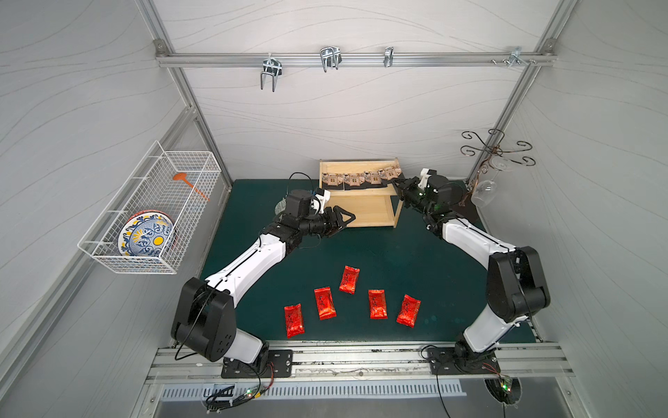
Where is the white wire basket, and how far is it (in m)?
(175, 189), 0.774 m
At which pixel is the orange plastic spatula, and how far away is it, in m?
(179, 176), 0.802 m
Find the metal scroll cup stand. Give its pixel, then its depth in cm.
(468, 151), 87.7 cm
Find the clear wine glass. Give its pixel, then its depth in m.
(484, 187), 0.922 m
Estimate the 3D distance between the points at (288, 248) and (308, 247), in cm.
9.9
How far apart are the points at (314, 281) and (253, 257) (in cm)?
43.7
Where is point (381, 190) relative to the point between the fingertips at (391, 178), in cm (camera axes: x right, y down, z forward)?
-3.1, 3.7, 2.5
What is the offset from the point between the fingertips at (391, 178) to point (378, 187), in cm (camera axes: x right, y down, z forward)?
-4.4, 3.0, 2.6
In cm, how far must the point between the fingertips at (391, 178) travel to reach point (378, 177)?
6.9
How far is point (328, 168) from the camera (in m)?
0.996
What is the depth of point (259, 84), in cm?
73.6
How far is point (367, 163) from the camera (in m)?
1.014
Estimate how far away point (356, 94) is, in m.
0.927
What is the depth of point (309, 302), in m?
0.854
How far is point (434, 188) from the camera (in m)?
0.691
